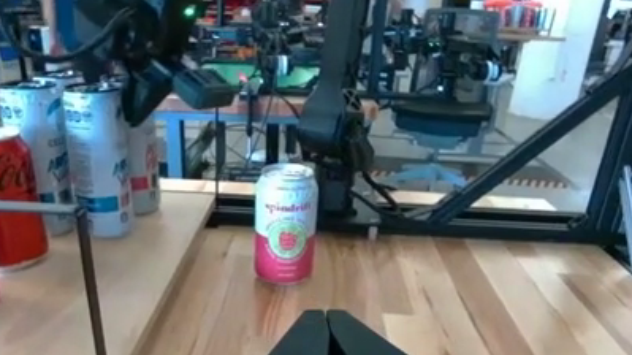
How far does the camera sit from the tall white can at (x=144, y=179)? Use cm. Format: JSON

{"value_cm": 60.5}

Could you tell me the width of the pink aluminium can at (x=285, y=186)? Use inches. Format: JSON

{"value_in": 2.5}

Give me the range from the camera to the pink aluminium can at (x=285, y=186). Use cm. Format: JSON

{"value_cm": 51.6}

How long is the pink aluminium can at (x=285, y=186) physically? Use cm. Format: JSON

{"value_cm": 12.7}

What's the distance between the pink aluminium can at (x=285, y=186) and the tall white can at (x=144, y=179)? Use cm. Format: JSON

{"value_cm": 18.8}

